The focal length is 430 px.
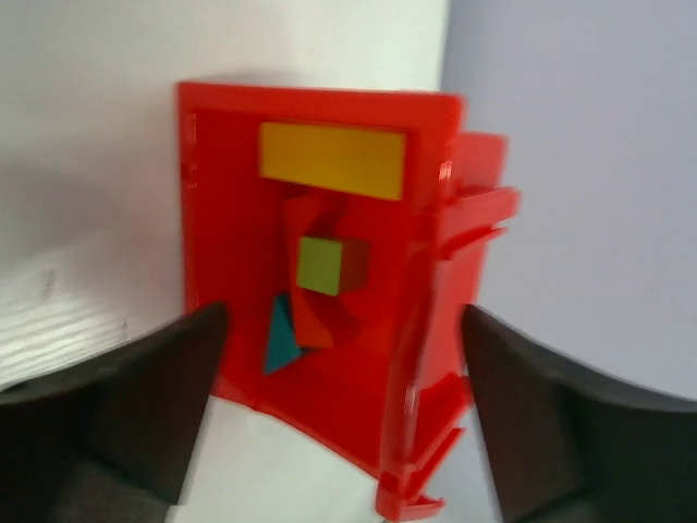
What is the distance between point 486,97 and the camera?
1.181 ft

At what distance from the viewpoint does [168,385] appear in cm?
10.5

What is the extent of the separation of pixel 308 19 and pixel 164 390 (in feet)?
0.632

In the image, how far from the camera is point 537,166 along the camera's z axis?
1.149 ft

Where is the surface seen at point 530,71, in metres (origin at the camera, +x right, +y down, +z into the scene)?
(0.136, -0.148, 0.335)

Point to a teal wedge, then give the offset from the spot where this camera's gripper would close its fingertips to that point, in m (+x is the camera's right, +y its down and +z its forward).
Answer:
[280,340], offset (-0.033, 0.022, 0.067)

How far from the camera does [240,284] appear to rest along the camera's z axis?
19.9 cm

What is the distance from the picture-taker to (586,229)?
341 millimetres

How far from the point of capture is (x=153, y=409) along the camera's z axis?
9.7cm

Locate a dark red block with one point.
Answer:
(310, 321)

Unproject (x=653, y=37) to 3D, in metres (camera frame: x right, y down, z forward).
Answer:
(0.200, -0.149, 0.285)

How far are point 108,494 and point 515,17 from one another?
0.382 meters

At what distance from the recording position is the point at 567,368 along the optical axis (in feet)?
0.290

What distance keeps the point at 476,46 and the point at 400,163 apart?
289 millimetres

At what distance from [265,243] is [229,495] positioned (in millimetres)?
168

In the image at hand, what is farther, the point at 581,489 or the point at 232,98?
the point at 232,98

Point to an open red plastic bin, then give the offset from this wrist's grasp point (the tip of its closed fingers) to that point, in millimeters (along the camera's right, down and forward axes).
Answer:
(218, 218), offset (-54, -36, 34)

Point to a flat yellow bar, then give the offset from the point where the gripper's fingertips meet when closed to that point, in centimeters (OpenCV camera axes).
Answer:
(332, 160), offset (-0.2, -5.0, -1.1)

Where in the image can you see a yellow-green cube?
(321, 267)

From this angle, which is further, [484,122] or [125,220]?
[484,122]

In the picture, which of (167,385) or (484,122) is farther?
(484,122)

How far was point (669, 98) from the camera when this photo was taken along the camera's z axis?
289 millimetres
